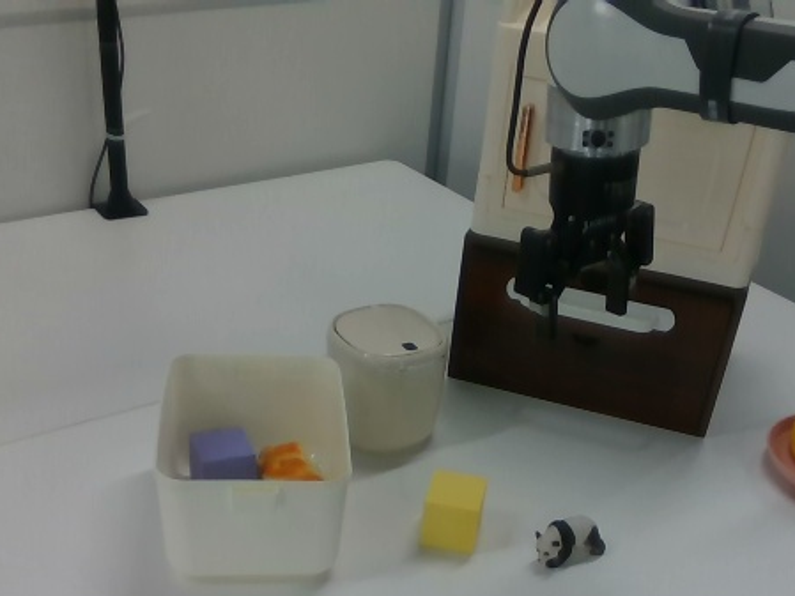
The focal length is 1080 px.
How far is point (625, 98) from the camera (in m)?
0.729
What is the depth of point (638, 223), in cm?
97.5
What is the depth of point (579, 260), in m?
0.934
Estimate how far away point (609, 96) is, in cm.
73.4
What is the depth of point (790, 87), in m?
0.648
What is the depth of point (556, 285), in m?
0.936
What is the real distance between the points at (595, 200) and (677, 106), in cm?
19.6
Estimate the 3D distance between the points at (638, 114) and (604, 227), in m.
0.110
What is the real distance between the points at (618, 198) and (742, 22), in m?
0.247
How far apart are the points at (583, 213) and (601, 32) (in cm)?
21.1
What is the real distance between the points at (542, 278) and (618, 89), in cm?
22.2
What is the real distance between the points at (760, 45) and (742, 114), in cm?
4.2
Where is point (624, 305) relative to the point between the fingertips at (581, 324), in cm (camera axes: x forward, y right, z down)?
1.0, 4.1, -1.9
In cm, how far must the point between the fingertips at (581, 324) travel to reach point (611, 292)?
4.8
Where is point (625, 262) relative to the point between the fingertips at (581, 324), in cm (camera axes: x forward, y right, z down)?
-2.4, 3.6, -5.4
